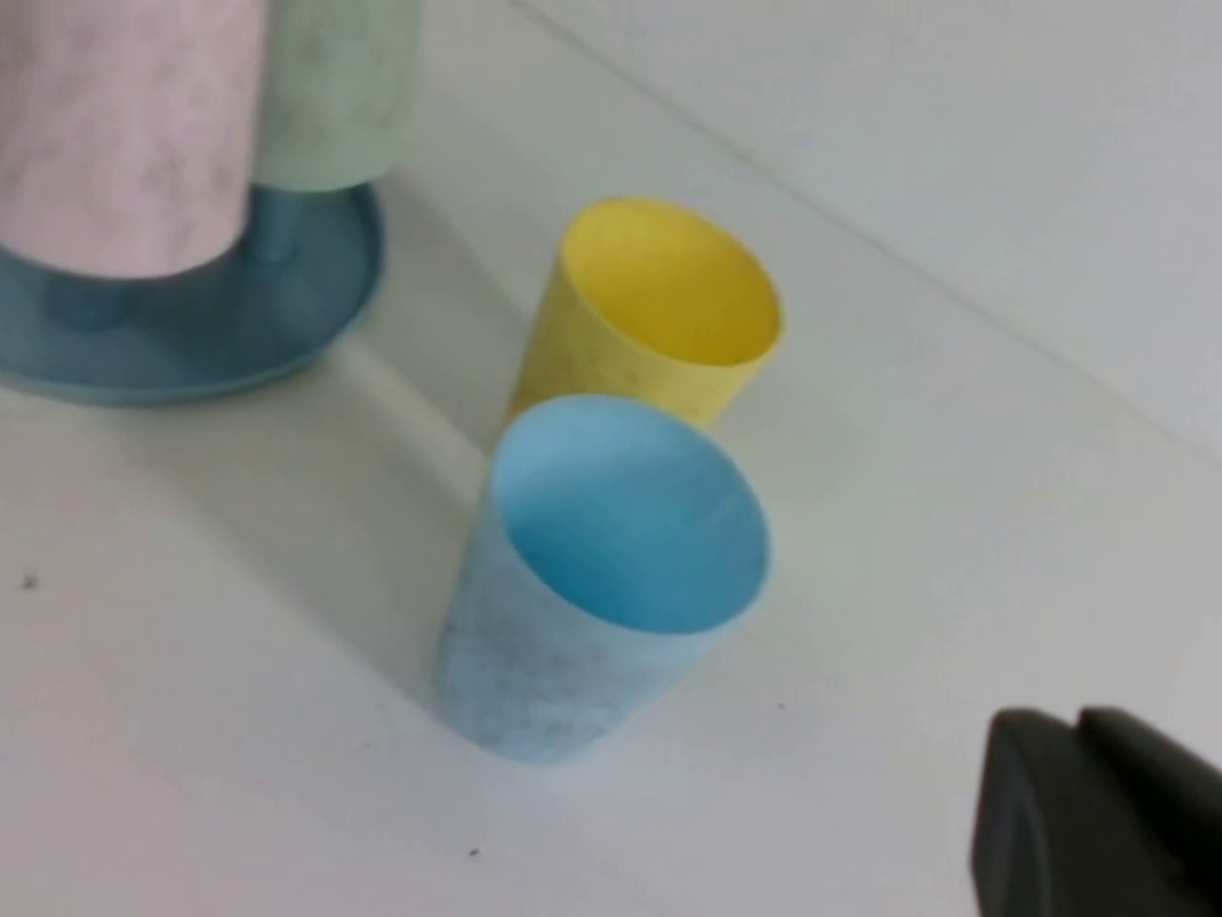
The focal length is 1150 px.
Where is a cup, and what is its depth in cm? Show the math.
Position in the image: (617, 553)
Endpoints: (558, 761), (659, 410)
Apparent size = sqrt((659 - 558)^2 + (761 - 410)^2) = 365 px
True size ≈ 10.2 cm
Distance from the camera = focal length * true size / apparent size = 1150 * 10.2 / 365 = 32.1 cm
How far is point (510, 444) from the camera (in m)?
0.286
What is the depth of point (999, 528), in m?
0.477
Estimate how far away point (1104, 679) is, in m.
0.443
